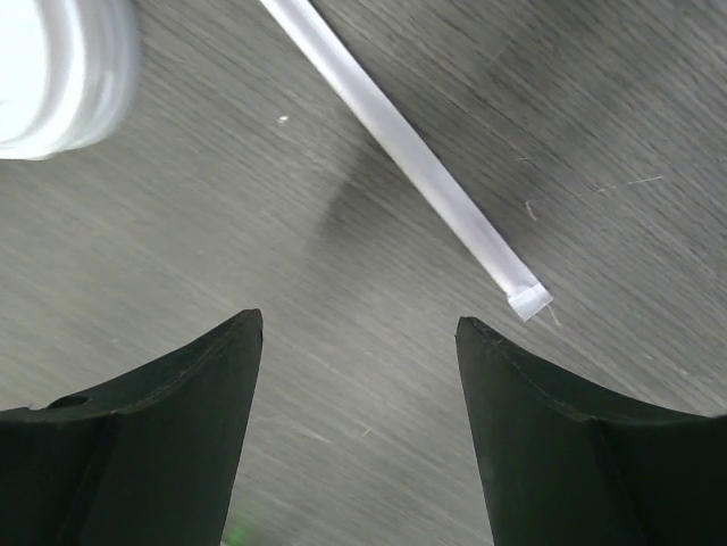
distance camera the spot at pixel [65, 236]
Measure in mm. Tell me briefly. Roughly 207 millimetres.
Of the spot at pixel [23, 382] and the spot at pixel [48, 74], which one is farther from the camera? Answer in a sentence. The spot at pixel [23, 382] is further.
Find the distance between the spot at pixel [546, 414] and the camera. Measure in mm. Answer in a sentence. I'd estimate 76 millimetres.
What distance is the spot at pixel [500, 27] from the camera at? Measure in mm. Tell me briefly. Depth: 136 millimetres.
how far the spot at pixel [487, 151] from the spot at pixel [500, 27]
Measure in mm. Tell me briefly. approx 38 millimetres
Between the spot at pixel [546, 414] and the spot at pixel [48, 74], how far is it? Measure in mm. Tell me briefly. approx 170 millimetres
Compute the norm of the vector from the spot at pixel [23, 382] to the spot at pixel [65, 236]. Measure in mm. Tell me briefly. Close to 125 millimetres.
